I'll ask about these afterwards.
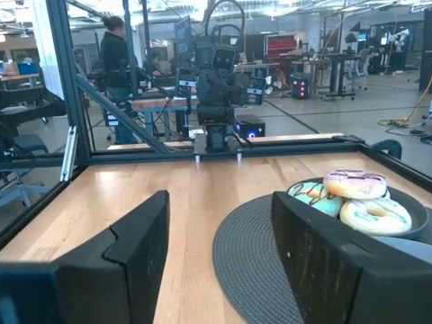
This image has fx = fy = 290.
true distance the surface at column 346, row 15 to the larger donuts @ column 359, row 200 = 14.3 ft.
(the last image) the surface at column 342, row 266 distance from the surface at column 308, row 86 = 14.0 ft.
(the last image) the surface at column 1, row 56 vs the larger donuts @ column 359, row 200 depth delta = 9.4 ft.
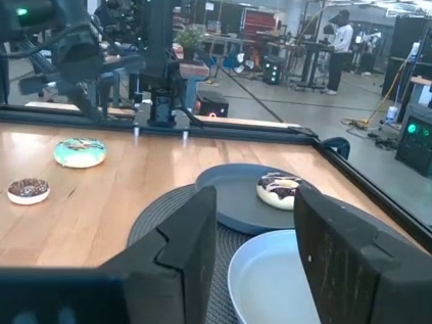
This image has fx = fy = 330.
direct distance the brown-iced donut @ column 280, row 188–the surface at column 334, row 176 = 0.7 ft.
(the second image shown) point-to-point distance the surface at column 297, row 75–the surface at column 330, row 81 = 1.5 ft.
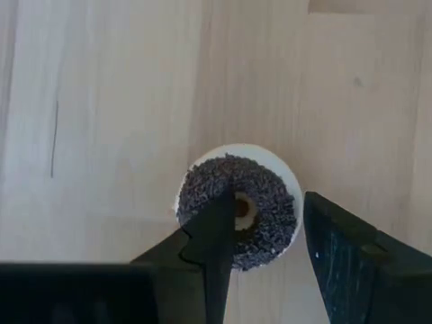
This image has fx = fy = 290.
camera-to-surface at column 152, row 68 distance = 0.4 ft.
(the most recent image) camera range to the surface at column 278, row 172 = 0.3 ft.
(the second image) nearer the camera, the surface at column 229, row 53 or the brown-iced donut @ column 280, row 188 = The brown-iced donut @ column 280, row 188.
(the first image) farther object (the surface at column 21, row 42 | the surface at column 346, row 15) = The surface at column 346, row 15.
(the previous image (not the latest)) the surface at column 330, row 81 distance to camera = 14.3 ft.
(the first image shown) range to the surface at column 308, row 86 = 13.2 ft.
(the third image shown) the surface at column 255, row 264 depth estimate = 0.3 ft.
